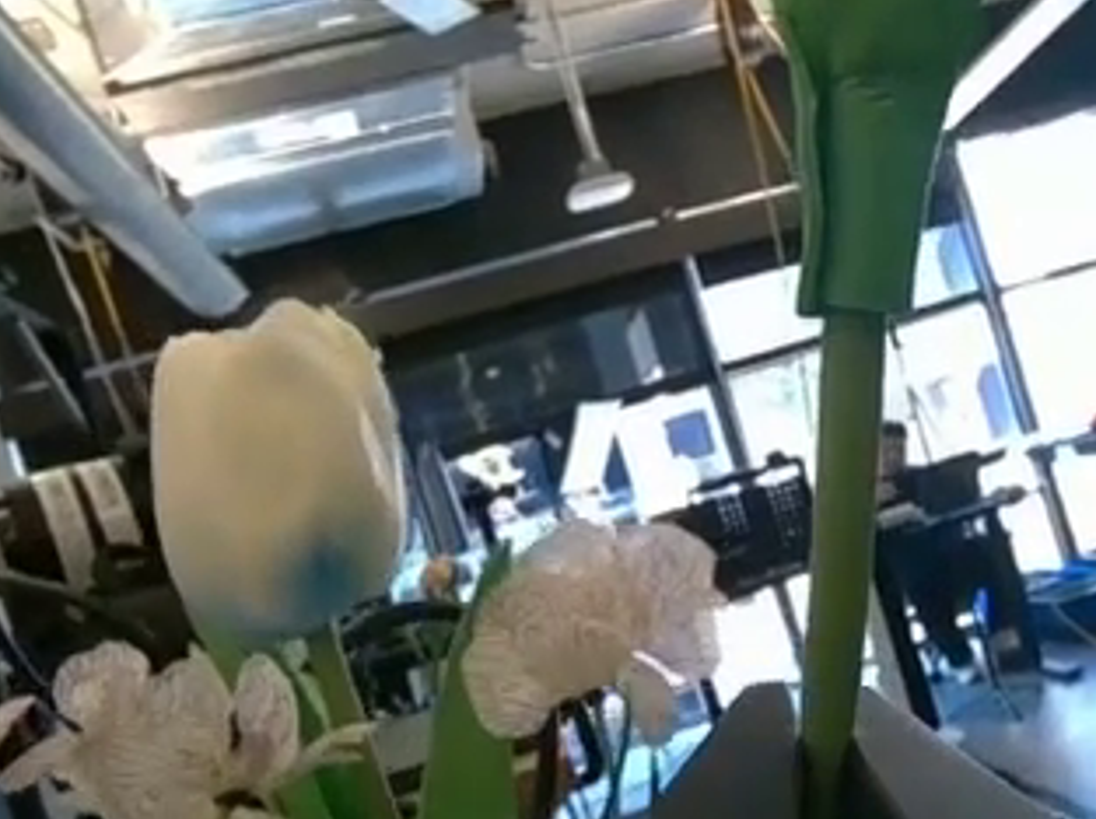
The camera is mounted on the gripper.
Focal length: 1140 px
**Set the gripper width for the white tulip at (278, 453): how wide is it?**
About 34 millimetres.

